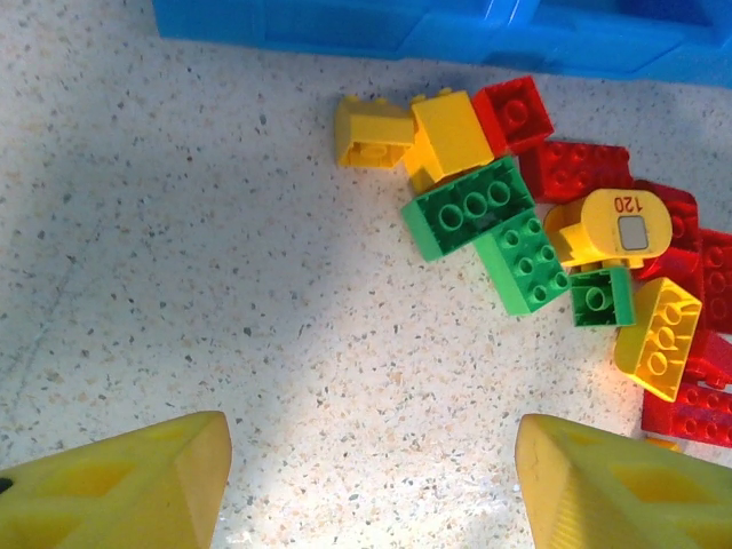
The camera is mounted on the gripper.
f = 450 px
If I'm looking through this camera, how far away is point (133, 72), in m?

Roughly 0.208 metres

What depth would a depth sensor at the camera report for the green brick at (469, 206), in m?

Roughly 0.232 metres

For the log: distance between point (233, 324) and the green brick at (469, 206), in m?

Roughly 0.131 metres

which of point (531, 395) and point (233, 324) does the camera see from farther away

Point (531, 395)

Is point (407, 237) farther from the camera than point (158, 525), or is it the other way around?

Point (407, 237)

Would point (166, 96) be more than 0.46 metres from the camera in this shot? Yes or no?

No

